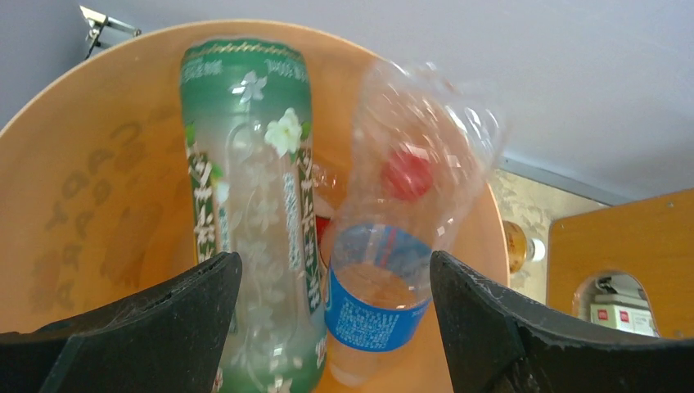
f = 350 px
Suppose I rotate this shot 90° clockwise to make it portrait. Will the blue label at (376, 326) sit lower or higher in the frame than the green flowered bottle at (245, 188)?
lower
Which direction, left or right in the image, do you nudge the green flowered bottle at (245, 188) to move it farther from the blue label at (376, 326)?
left
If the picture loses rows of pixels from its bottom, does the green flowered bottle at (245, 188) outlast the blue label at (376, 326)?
yes
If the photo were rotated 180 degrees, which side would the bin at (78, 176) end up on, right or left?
right
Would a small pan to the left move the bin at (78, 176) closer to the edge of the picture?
no
